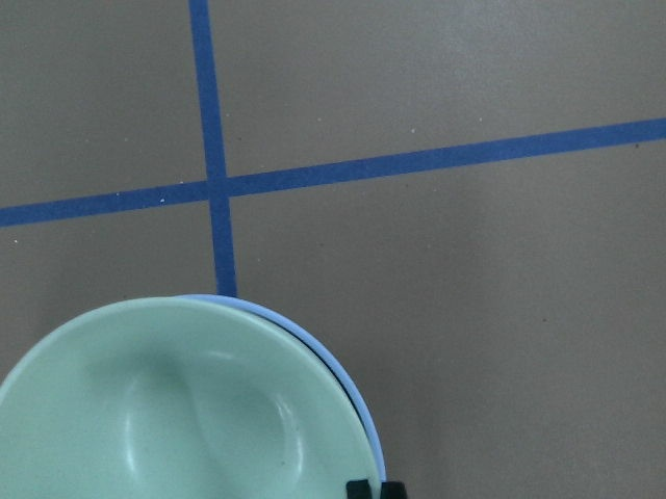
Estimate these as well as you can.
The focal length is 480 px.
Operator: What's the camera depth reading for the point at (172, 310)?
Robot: 17.5 centimetres
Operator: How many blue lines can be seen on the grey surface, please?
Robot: Two
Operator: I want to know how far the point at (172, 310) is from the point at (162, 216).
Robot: 7.5 centimetres
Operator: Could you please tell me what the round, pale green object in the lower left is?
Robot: A bowl
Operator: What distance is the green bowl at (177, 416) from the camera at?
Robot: 19.7 centimetres
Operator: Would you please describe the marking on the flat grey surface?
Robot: Crossing blue lines
